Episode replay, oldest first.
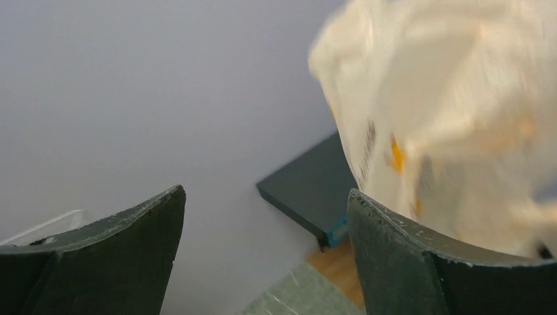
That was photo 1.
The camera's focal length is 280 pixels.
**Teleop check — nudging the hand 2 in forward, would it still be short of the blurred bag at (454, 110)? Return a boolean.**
true

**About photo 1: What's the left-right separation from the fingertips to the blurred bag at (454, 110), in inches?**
The off-center distance of the blurred bag at (454, 110) from the gripper centerline is 6.0 in to the right.

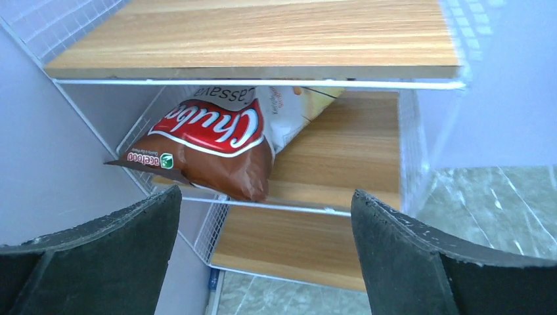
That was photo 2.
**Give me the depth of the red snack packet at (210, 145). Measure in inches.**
The red snack packet at (210, 145) has a depth from the camera of 9.5 in.

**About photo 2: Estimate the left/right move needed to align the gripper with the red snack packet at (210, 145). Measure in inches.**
For the fingers to line up with the red snack packet at (210, 145), the hand should shift 2.0 in to the left.

